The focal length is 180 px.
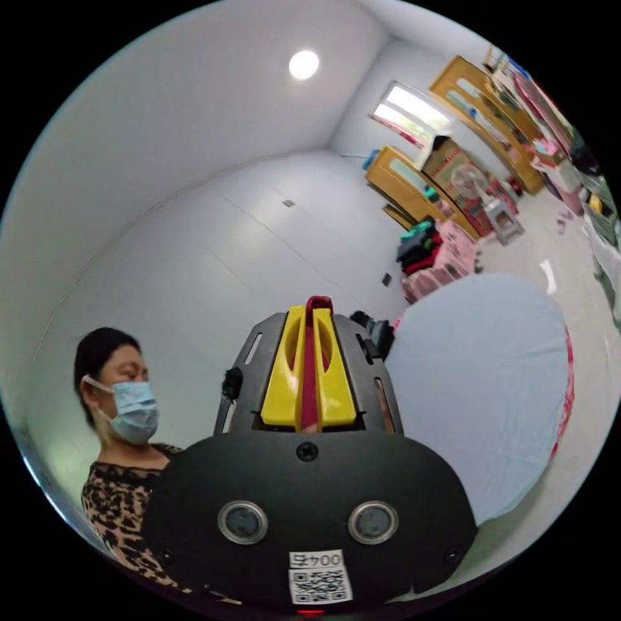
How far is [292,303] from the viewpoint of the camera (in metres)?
1.29

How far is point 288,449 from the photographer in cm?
4.5
